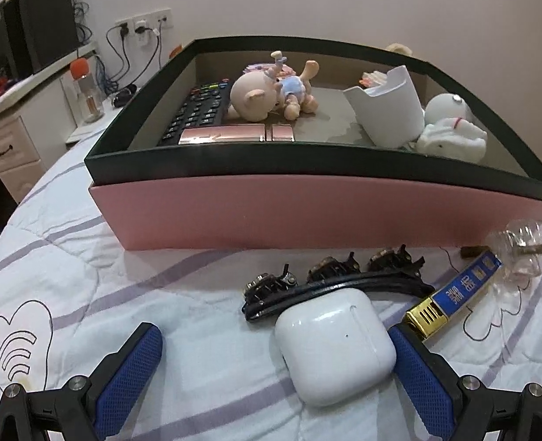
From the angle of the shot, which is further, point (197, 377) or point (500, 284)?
point (500, 284)

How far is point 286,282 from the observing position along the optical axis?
11.4 cm

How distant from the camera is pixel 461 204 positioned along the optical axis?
0.362 ft

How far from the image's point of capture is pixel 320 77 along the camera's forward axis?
0.274 metres

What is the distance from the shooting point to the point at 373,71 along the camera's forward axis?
0.874 feet

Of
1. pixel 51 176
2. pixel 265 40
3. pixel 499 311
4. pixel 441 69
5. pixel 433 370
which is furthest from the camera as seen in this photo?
pixel 441 69

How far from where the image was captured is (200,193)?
0.104 metres

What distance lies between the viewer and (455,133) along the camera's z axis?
0.145m

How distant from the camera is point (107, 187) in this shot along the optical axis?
0.322 ft

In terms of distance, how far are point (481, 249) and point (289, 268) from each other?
0.392ft

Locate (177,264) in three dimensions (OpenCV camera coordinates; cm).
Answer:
(-4.5, 2.0, 12.3)

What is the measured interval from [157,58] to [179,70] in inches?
38.22

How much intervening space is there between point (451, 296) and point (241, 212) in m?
0.102

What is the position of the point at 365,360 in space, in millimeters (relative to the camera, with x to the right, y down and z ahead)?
(34, 49, 83)

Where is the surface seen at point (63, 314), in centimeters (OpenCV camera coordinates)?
(-10.3, 4.4, 9.9)

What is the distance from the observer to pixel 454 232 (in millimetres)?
126

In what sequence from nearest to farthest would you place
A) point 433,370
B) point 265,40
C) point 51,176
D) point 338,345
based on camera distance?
point 433,370 → point 338,345 → point 51,176 → point 265,40

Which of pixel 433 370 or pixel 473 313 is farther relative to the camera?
pixel 473 313

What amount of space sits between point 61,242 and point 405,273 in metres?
0.193

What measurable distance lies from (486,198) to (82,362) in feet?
0.689

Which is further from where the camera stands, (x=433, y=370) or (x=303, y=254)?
(x=303, y=254)

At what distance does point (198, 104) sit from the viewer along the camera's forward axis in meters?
0.198

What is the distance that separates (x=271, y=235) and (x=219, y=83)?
187 millimetres
